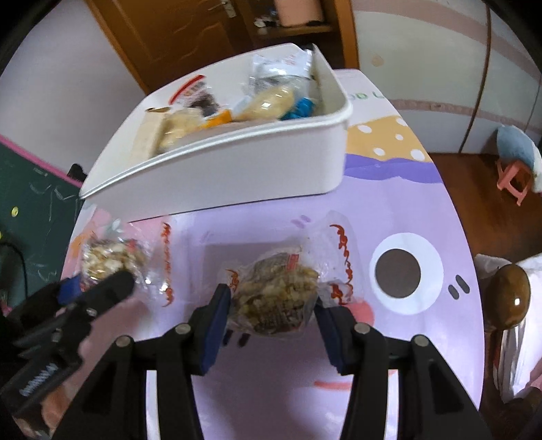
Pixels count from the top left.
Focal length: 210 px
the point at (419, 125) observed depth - 79 centimeters
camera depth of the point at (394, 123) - 22 centimeters
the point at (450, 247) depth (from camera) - 13 centimeters
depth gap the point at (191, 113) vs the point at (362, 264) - 9 centimeters
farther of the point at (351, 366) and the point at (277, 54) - the point at (277, 54)
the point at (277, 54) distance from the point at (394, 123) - 20 centimeters
